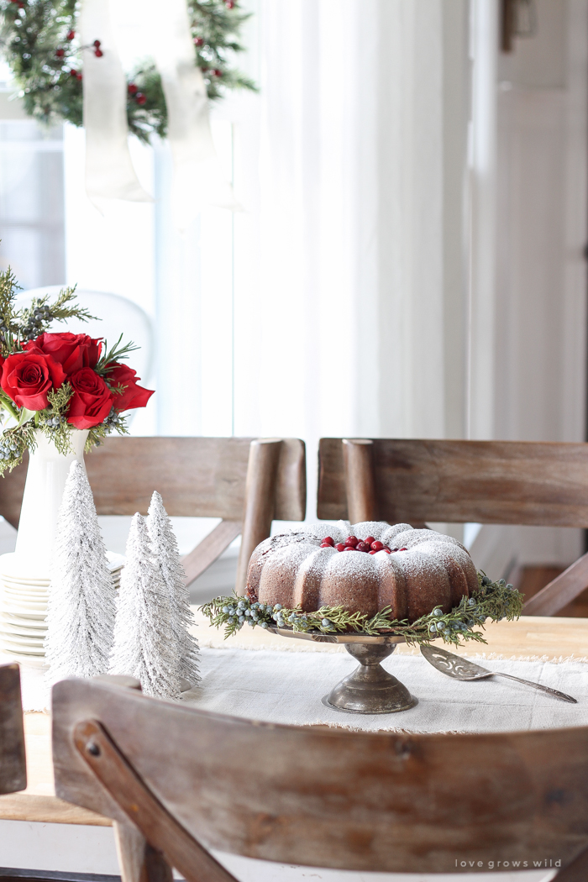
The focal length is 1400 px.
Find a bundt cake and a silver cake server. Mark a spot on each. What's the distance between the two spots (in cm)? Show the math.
Bundt cake: at (361, 569), depth: about 142.4 cm
Silver cake server: at (477, 669), depth: about 159.2 cm
Offset in the image plane: about 19.1 cm
Depth offset = 159.2 - 142.4 = 16.8 cm
Distance = sqrt(offset in the image plane^2 + depth offset^2) = sqrt(19.1^2 + 16.8^2) = 25.4 cm
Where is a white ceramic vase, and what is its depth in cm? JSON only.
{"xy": [43, 503], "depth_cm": 167.1}
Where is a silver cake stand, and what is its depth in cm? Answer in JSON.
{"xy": [364, 675], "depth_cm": 150.2}
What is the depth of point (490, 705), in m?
1.510
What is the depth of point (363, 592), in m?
1.414
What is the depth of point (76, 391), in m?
1.626
